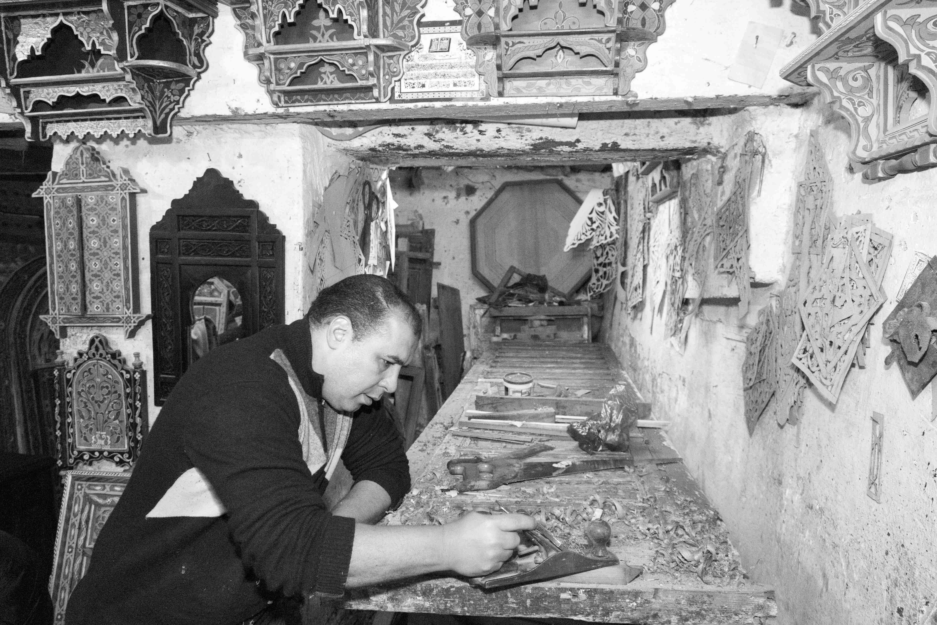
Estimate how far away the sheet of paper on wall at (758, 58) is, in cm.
223.6
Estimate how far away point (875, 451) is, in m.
1.553
